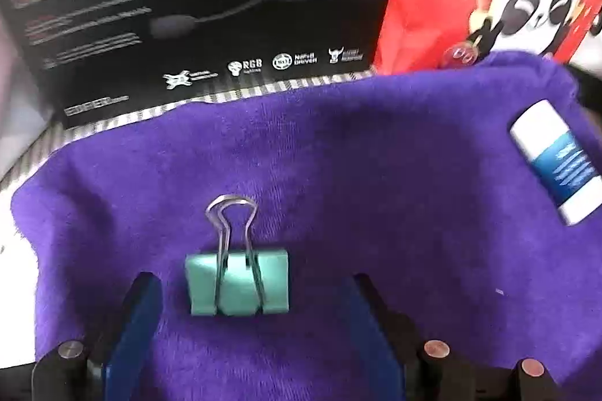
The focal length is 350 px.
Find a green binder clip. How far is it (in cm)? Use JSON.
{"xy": [235, 283], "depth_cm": 13.8}
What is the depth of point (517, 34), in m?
0.17
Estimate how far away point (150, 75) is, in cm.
18.8
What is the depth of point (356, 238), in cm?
16.1
